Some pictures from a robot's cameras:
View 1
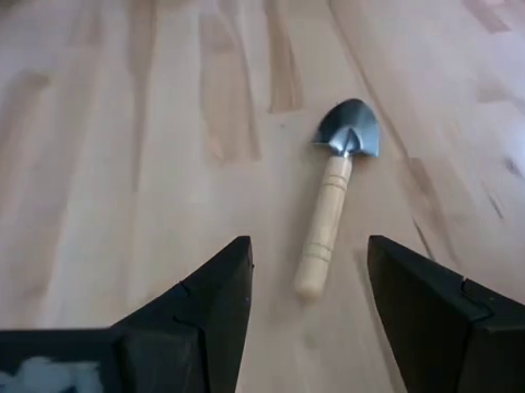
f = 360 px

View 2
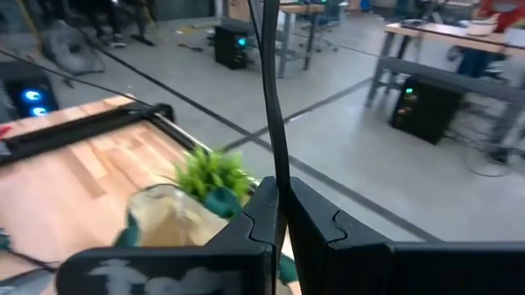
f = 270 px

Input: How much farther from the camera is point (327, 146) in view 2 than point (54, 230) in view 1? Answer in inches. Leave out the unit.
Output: 77.3
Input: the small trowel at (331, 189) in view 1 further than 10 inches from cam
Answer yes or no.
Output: no
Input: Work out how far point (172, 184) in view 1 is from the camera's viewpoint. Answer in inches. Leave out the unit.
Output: 9.7
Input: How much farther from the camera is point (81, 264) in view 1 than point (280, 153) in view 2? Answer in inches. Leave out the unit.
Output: 4.7
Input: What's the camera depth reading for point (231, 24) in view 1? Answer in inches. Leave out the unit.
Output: 14.4
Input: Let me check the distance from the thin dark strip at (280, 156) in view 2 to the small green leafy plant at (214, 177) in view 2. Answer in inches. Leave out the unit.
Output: 9.5
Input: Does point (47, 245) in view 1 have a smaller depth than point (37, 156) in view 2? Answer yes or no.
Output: yes
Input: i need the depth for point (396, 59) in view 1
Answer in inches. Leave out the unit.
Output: 12.4
